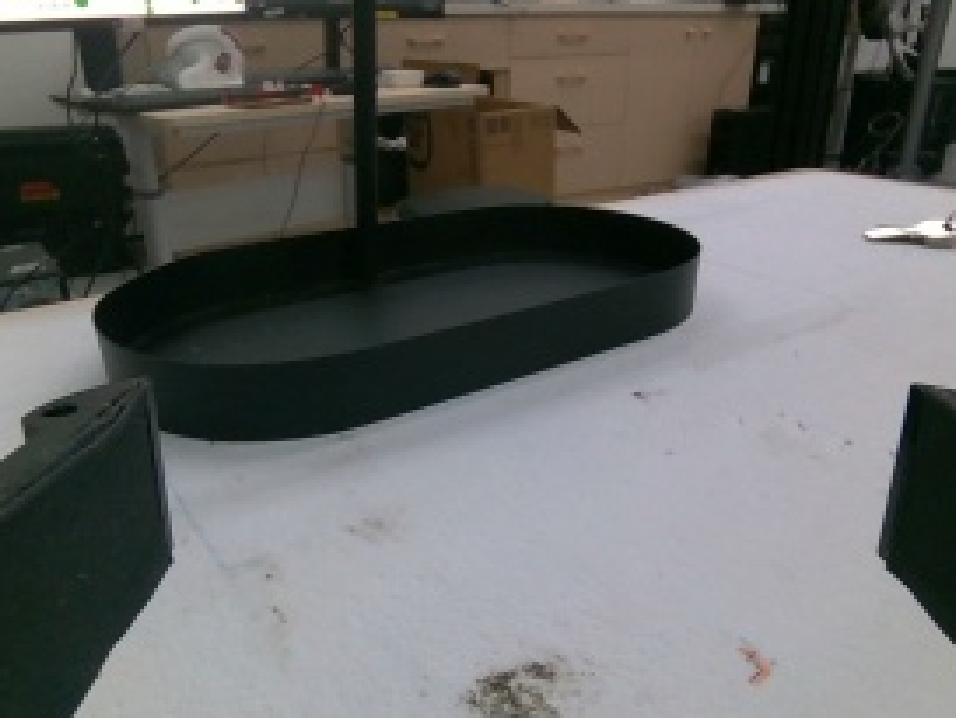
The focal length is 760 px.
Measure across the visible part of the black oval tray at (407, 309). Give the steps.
Physical span ≈ 25.3 cm
Edges: (106, 367), (694, 273)
Span in the image = sqrt((694 - 106)^2 + (367 - 273)^2) = 595 px
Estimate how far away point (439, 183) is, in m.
2.420
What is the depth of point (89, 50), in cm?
159.7
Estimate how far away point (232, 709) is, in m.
0.164
